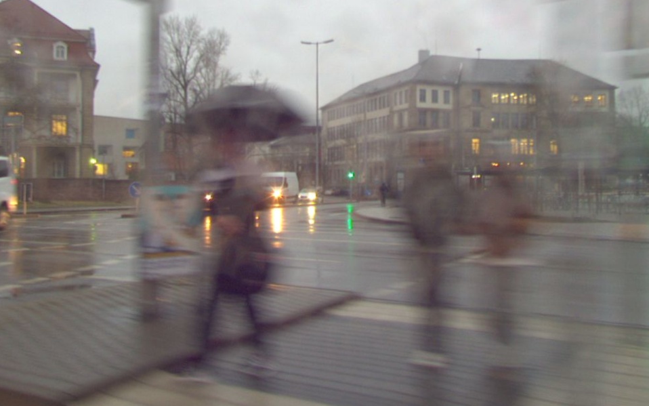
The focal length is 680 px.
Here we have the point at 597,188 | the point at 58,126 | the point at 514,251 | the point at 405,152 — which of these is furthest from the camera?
the point at 58,126

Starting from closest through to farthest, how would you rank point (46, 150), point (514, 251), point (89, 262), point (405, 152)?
point (514, 251)
point (405, 152)
point (89, 262)
point (46, 150)

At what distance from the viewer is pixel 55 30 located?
77.7 m

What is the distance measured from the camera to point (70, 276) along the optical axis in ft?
35.0

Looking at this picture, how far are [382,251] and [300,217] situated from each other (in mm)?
909

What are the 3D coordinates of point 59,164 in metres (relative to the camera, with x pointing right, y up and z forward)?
(-30.44, 4.33, 76.53)

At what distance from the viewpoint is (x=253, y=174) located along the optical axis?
494 cm

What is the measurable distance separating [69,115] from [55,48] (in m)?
7.66

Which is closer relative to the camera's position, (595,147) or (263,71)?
(263,71)

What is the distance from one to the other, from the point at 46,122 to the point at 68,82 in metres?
5.10

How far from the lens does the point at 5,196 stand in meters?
18.5

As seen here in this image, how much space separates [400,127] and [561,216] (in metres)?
1.38

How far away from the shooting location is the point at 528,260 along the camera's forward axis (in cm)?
507

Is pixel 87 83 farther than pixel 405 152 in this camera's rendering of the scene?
Yes

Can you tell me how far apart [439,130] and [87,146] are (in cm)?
7749

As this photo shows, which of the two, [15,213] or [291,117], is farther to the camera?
[15,213]

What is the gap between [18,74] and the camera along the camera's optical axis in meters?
67.9

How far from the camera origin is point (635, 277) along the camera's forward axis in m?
6.05

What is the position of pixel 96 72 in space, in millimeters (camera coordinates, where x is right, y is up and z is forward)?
(-26568, 14750, 76968)

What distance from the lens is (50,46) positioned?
250ft

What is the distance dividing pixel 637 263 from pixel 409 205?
206cm

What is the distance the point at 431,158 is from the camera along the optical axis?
5.52 m

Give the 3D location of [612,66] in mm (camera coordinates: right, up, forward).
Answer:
(2617, 1214, 6178)
